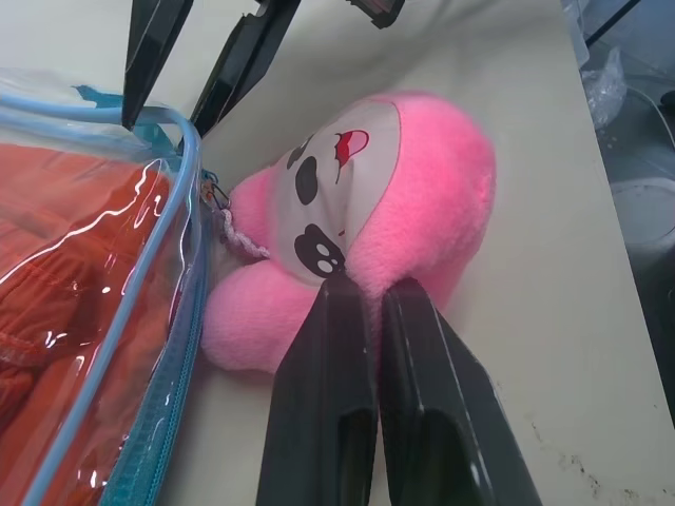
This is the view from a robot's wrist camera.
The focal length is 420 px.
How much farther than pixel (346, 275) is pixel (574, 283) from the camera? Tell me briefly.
About 77 millimetres.
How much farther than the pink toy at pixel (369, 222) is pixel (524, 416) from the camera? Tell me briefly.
About 49 millimetres.
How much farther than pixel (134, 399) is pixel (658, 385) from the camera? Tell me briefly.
About 31 millimetres.
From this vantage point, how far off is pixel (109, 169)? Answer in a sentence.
Its depth is about 145 millimetres.
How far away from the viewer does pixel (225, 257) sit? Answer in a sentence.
The camera is 157 millimetres from pixel (225, 257).
